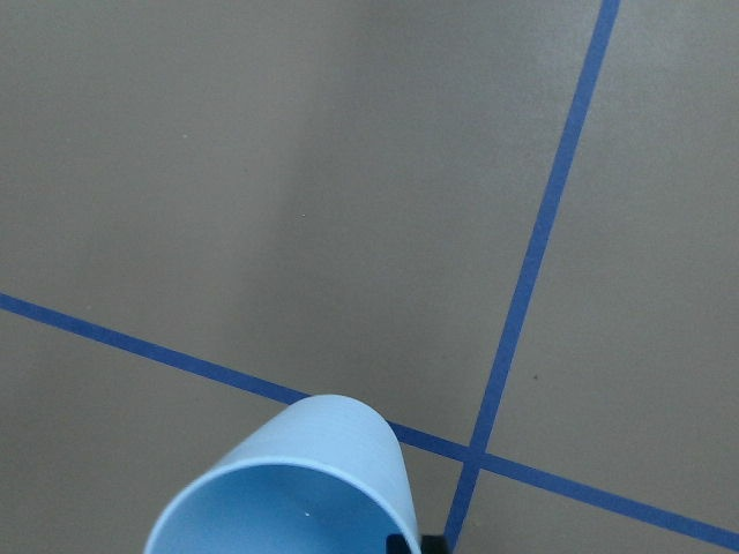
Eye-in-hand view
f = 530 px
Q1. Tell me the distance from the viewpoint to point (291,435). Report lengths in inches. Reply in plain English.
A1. Looking through the camera, point (291,435) is about 6.2 inches away.

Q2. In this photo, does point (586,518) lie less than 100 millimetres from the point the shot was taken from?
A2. no

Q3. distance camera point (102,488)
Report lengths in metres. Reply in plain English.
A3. Point (102,488) is at a depth of 0.347 metres.

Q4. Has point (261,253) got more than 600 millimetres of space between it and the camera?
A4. no

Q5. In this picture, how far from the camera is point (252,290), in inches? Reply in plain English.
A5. Point (252,290) is at a depth of 13.3 inches.

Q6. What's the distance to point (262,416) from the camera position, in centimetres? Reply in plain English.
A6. Point (262,416) sits 33.4 centimetres from the camera.

